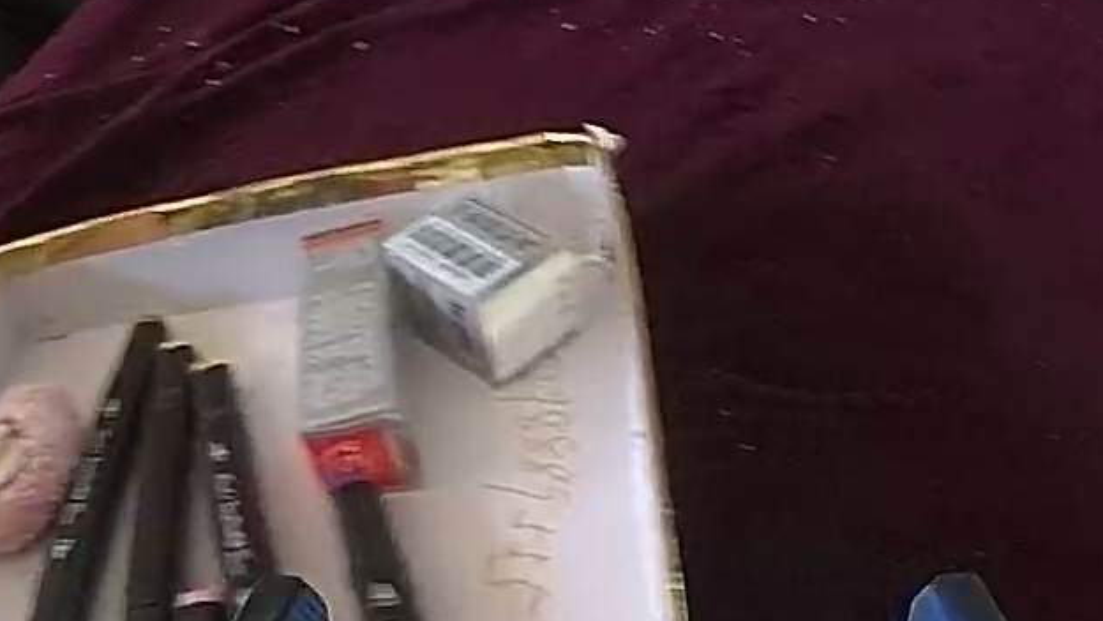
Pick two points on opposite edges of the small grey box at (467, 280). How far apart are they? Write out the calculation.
Actual size ≈ 6.1 cm
Endpoints: (387, 236), (569, 336)
Size in the image = sqrt((569 - 387)^2 + (336 - 236)^2) = 208 px
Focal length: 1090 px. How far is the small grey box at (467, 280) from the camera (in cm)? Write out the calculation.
Depth = focal length * actual size / size in the image = 1090 * 6.1 / 208 = 32.0 cm
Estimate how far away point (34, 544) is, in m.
0.283
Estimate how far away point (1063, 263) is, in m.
0.321
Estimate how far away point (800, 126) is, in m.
0.393
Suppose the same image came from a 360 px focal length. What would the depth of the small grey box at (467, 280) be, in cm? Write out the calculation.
Depth = focal length * actual size / size in the image = 360 * 6.1 / 208 = 10.6 cm
